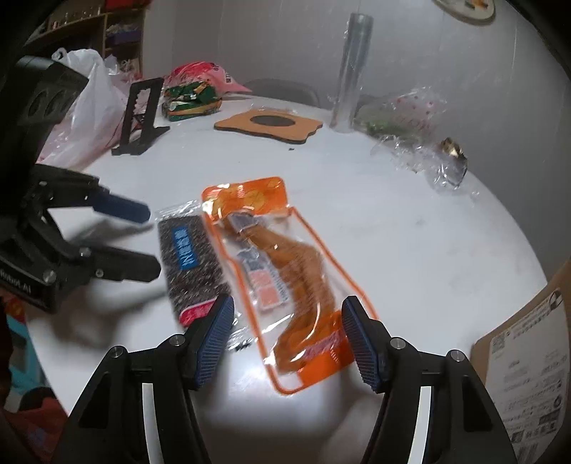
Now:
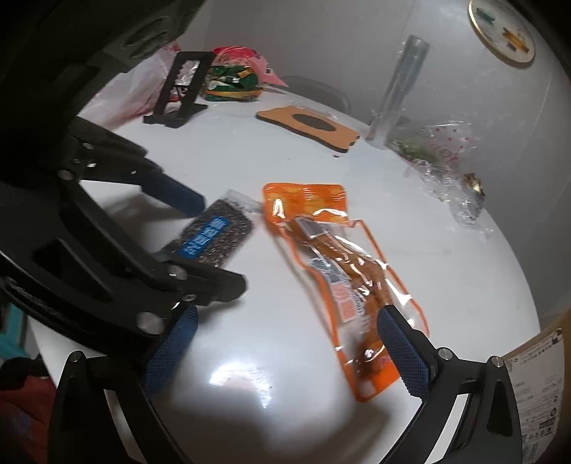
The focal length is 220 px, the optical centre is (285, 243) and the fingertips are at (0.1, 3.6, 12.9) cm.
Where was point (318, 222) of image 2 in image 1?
[253, 216]
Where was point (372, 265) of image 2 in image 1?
[302, 249]
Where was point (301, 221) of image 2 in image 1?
[232, 217]
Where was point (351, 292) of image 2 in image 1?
[276, 279]
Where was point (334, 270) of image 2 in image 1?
[261, 259]
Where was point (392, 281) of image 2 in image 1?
[330, 264]
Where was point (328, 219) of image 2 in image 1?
[264, 211]
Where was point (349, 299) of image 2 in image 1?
[271, 286]
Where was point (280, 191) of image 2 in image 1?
[217, 192]
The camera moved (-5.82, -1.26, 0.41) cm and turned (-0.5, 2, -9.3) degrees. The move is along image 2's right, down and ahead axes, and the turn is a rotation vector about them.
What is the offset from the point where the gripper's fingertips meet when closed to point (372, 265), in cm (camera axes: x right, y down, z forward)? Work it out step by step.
Match in image 1: (302, 249)
Lens distortion: small
Without the rotation = (302, 249) rotated by (0.5, -2, 9.3) degrees = (293, 249)
Shift in x = 293 − 372 = -79 px
Pixels from centre = 293 − 285 = 8 px
Depth = (focal length × move right − pixels from centre × move ahead) / shift = (220 × (-5.82) − 8 × 0.41) / (-79) = (-1280.4 − 3.28) / (-79) = -1283.68 / (-79) = 16.2 cm
Right of the camera ≈ 6.9 cm
Down from the camera ≈ 1.7 cm
Offset = (right, down, depth) − fingertips = (6.9, 1.7, 16.2) − (0.1, 3.6, 12.9) = (6.8, -1.9, 3.3) cm
Between the fingers? no
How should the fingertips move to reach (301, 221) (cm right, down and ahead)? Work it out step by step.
Match in image 1: (232, 217)
Lens distortion: small
Without the rotation = (232, 217) rotated by (0.5, -2, 9.3) degrees = (229, 206)
Shift in x = 229 − 301 = -72 px
Pixels from centre = 229 − 285 = -56 px
Depth = (focal length × move right − pixels from centre × move ahead) / shift = (220 × (-5.82) − (-56) × 0.41) / (-72) = (-1280.4 − (-22.96)) / (-72) = -1257.44 / (-72) = 17.5 cm
Right of the camera = (x − centre x) × depth / focal length = (301 − 285) × 17.5 / 220 = 1.3 cm
Down from the camera = (y − centre y) × depth / focal length = (221 − 243) × 17.5 / 220 = -1.8 cm
Offset = (right, down, depth) − fingertips = (1.3, -1.8, 17.5) − (0.1, 3.6, 12.9) = (1.2, -5.4, 4.6) cm
Between the fingers? no
